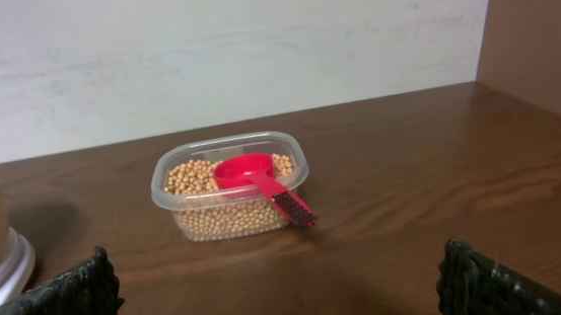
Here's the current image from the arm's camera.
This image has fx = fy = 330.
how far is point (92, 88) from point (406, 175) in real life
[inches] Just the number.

19.8

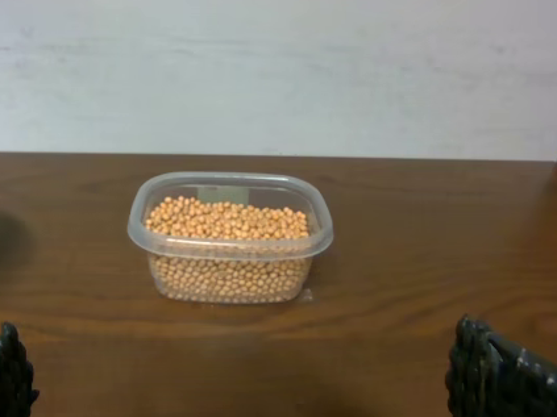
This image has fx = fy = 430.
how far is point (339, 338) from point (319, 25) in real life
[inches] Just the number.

15.8

